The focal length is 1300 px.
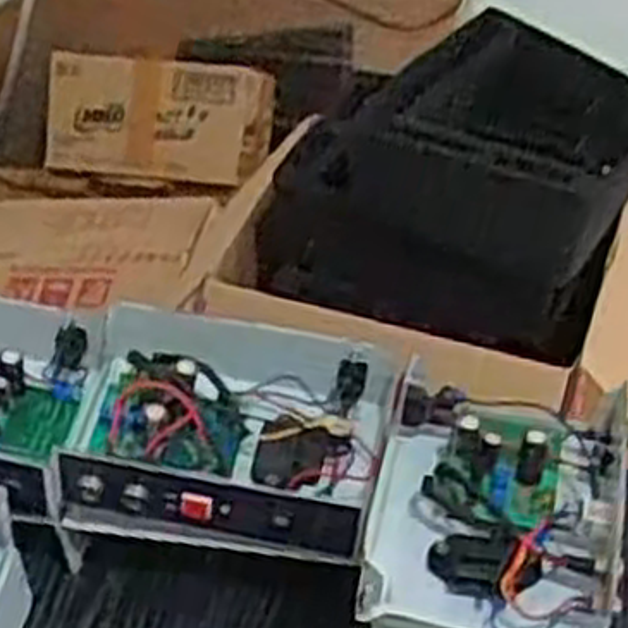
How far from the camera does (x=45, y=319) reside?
94.0 centimetres

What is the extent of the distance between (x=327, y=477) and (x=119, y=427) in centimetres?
14.5

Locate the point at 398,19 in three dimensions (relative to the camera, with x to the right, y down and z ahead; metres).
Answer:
(0.134, -0.476, 2.183)

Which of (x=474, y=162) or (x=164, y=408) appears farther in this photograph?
(x=474, y=162)

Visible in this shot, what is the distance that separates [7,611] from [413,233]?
0.52 m

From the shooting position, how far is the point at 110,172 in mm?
2066

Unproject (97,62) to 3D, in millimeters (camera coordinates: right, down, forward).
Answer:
(-331, -380, 1997)

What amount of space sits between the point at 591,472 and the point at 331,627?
0.20 metres

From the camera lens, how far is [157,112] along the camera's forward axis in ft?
6.48

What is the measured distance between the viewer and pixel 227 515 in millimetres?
817

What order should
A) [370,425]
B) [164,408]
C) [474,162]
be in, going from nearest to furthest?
1. [164,408]
2. [370,425]
3. [474,162]

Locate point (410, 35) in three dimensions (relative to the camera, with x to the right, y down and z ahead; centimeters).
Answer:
(15.7, -45.8, 222.0)

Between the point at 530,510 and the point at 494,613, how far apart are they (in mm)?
117

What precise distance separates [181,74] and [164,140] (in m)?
0.11

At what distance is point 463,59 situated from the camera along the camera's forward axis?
44.82 inches

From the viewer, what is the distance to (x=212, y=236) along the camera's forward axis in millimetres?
1737

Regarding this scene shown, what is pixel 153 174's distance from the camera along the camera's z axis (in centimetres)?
206.9

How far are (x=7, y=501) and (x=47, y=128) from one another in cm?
131.3

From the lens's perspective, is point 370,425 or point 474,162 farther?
point 474,162

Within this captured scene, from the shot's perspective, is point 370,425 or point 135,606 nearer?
point 135,606

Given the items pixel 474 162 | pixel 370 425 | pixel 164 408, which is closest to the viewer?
pixel 164 408

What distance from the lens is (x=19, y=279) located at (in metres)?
1.74

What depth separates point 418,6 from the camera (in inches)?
85.16
